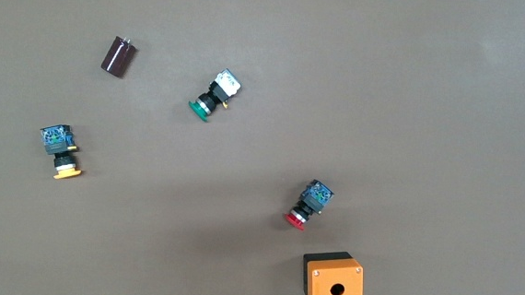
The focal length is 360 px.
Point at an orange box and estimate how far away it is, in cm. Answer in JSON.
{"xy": [333, 275], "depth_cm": 53.3}
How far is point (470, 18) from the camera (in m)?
0.531
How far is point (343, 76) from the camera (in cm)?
54.2
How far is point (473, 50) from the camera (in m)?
0.538
